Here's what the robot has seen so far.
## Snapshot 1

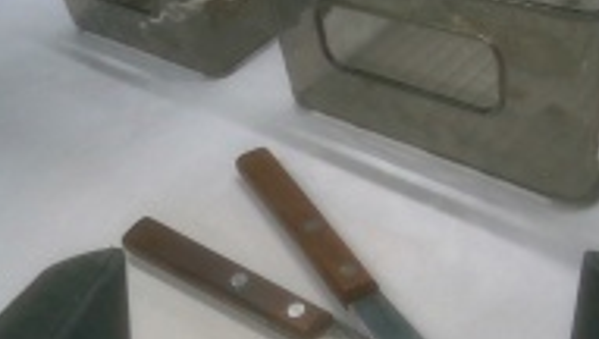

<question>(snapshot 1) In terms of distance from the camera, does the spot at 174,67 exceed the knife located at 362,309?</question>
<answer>yes</answer>
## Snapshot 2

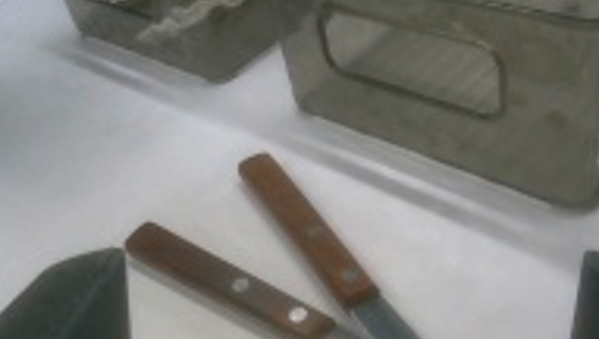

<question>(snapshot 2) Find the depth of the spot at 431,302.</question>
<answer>The spot at 431,302 sits about 0.229 metres away.</answer>
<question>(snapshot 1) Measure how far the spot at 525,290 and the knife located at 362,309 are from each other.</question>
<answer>They're about 0.055 metres apart.</answer>
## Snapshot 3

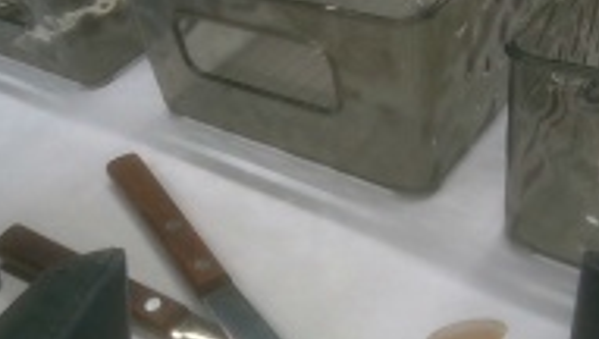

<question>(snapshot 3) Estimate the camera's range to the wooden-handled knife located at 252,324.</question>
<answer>Roughly 0.222 metres.</answer>
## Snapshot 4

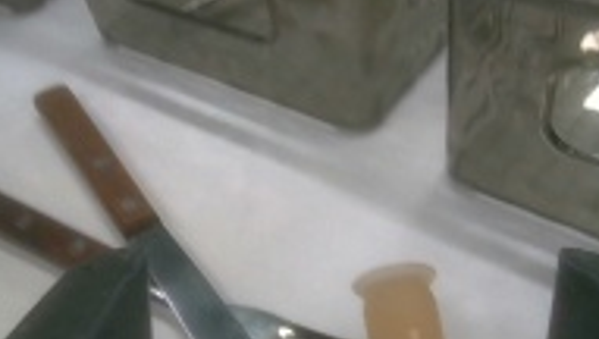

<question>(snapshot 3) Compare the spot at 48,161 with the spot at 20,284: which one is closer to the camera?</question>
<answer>The spot at 20,284, by the look of it.</answer>
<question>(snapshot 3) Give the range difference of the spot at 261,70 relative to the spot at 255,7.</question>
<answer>Around 0.041 metres, I think.</answer>
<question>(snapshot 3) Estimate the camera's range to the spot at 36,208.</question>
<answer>0.304 metres.</answer>
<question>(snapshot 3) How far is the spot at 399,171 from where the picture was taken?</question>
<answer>I'd say 0.263 metres.</answer>
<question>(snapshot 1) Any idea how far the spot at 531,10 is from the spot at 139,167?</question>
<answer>~0.188 metres</answer>
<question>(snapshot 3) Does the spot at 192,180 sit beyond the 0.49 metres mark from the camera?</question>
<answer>no</answer>
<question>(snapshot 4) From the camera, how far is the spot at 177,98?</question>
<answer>It's roughly 0.289 metres from the lens.</answer>
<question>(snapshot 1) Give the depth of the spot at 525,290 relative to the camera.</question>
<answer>Estimated at 0.223 metres.</answer>
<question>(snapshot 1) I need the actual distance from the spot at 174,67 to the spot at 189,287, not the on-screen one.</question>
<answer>Somewhere around 0.171 metres.</answer>
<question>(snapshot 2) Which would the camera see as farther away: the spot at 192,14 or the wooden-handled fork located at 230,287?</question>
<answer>The spot at 192,14 is farther.</answer>
